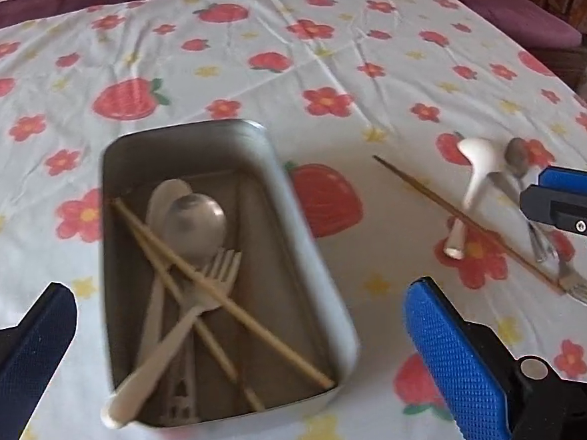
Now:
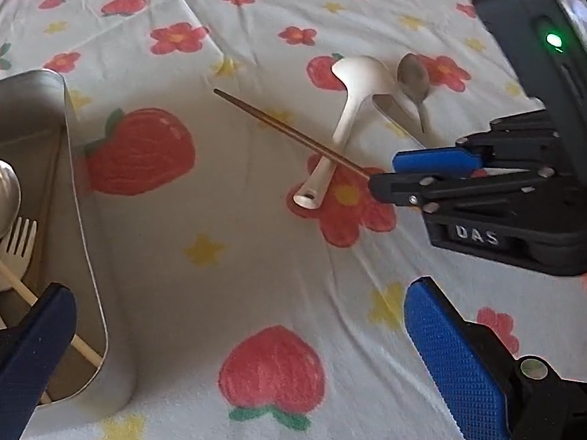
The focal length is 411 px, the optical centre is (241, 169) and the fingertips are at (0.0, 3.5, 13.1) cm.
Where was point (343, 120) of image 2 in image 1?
[470, 190]
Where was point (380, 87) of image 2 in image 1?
[495, 166]
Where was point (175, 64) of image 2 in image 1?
[331, 126]
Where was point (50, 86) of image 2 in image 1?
[248, 136]
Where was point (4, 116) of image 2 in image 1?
[194, 153]
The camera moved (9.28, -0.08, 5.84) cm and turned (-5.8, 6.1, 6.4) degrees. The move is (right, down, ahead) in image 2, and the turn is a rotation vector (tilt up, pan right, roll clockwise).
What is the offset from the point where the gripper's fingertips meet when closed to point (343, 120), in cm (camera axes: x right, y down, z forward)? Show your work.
Same point in image 1: (470, 190)
Lens distortion: too large to triangulate
Depth by eye ≈ 27.9 cm
Right of the camera ≈ 7.1 cm
Down from the camera ≈ -3.4 cm
From the fingertips = (right, down, depth) - fingertips = (7.1, -3.4, 27.9) - (0.0, 3.5, 13.1) = (7.1, -6.9, 14.8) cm
Is that point where the fingertips would close? no
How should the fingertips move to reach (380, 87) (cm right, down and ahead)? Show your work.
Same point in image 1: (495, 166)
Lens distortion: too large to triangulate
Depth by eye ≈ 28.7 cm
Right of the camera ≈ 10.3 cm
Down from the camera ≈ -6.1 cm
From the fingertips = (right, down, depth) - fingertips = (10.3, -6.1, 28.7) - (0.0, 3.5, 13.1) = (10.3, -9.6, 15.6) cm
Is that point where the fingertips would close? no
